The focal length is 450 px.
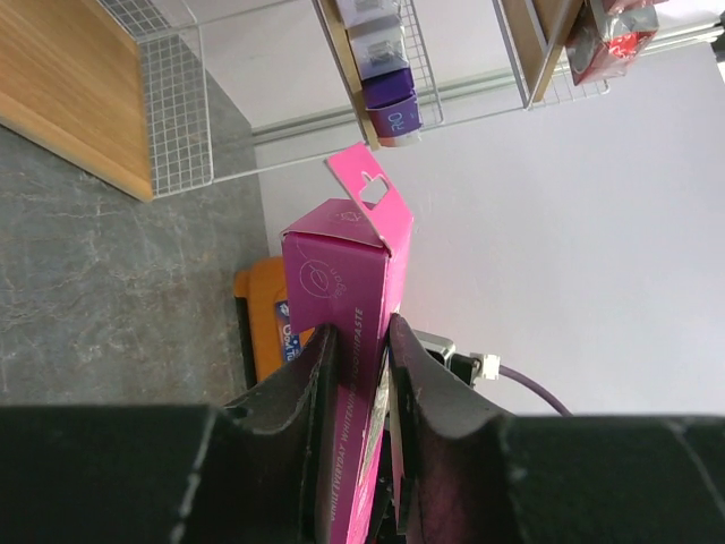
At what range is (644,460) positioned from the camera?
0.105 ft

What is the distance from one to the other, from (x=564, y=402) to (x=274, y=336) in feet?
1.763

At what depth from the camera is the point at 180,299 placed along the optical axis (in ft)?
1.643

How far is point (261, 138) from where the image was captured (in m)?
0.927

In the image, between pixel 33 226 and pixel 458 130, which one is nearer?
pixel 33 226

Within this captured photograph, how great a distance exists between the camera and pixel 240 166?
793 mm

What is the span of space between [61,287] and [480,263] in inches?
26.92

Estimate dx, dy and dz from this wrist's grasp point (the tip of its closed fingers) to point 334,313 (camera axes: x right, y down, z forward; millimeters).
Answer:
(-8, -7, -19)

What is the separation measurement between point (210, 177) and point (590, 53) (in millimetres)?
354

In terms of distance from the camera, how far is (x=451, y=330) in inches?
33.05

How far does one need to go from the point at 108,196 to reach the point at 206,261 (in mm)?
184

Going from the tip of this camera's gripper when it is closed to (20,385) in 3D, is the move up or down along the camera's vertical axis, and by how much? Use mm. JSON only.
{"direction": "down", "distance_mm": 54}

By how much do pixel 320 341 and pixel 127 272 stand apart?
1.203 ft

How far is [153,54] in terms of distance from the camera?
49.8 cm

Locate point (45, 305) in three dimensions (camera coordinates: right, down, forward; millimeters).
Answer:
(-232, 23, 316)

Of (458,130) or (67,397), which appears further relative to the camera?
(458,130)

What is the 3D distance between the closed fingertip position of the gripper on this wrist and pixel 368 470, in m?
0.058

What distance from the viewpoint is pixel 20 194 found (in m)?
0.314

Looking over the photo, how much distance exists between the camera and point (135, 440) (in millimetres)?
33

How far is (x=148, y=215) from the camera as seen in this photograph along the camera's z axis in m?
0.469

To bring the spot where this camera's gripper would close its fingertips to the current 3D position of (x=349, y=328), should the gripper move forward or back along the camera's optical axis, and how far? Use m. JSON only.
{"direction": "back", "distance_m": 0.019}

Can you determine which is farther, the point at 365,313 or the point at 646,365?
the point at 646,365

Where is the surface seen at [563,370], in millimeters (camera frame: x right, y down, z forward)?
(355, 176, 805)

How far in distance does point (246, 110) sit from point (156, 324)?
1.809 ft

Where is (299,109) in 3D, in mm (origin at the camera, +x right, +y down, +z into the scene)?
(-139, -330, 888)

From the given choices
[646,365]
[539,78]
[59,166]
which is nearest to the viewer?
[59,166]

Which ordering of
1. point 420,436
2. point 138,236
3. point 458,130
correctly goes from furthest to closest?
point 458,130, point 138,236, point 420,436
